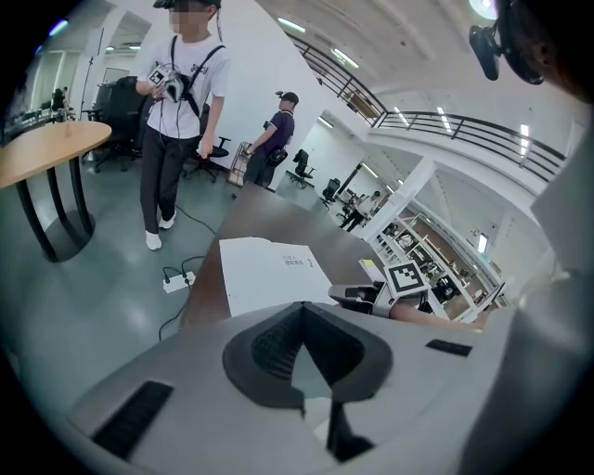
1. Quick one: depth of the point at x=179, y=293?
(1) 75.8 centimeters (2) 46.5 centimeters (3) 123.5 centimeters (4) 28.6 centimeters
(1) 75.8 centimeters
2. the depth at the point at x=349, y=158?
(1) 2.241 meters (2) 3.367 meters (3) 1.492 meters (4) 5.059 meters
(4) 5.059 meters
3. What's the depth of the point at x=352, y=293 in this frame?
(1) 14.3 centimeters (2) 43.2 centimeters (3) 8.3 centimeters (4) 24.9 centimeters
(4) 24.9 centimeters
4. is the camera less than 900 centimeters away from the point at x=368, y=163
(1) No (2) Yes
(2) Yes
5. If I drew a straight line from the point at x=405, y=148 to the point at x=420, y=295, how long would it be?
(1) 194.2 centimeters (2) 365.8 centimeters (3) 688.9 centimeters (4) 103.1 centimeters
(2) 365.8 centimeters
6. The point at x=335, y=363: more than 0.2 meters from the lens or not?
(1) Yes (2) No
(2) No
